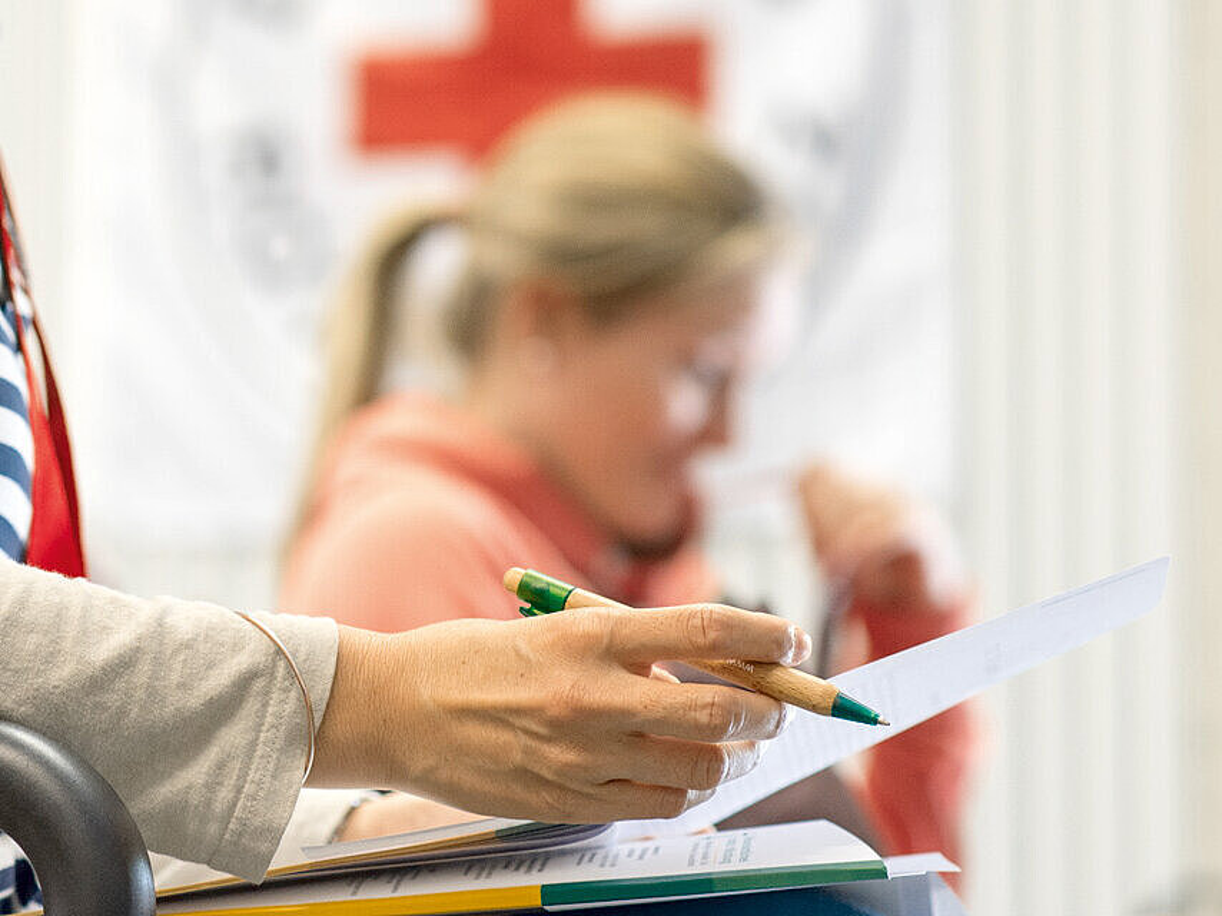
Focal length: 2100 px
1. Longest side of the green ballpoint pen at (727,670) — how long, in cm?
13.4 cm
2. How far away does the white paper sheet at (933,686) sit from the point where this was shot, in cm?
71.2 cm
